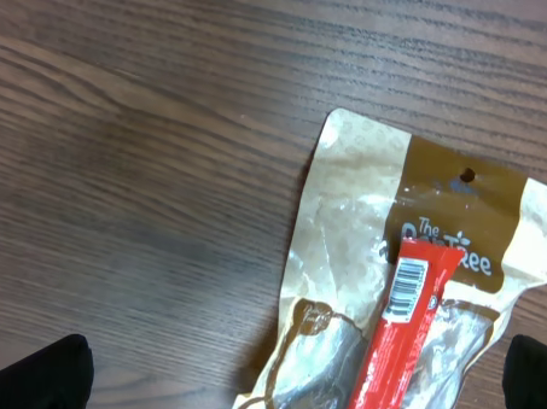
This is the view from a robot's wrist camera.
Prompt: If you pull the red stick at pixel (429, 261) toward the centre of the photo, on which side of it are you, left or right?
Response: left

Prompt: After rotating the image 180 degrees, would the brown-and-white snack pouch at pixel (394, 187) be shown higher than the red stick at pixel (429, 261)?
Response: no

